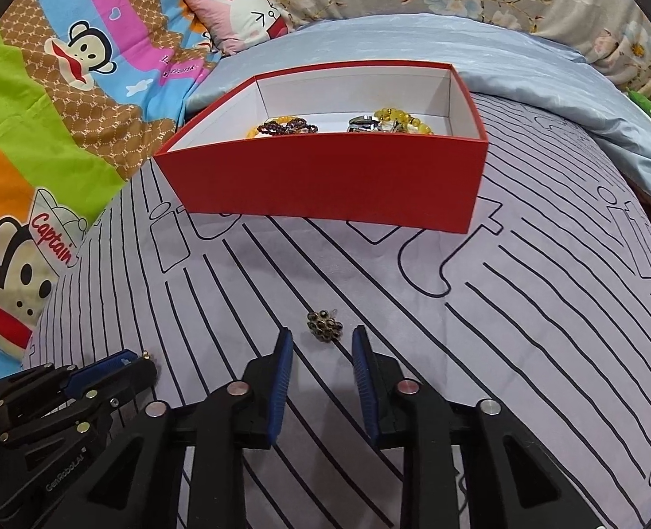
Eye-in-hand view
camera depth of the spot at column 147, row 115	0.40 m.
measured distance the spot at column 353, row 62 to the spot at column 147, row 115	0.43 m.
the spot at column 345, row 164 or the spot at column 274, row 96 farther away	The spot at column 274, row 96.
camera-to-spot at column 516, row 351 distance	0.11 m.
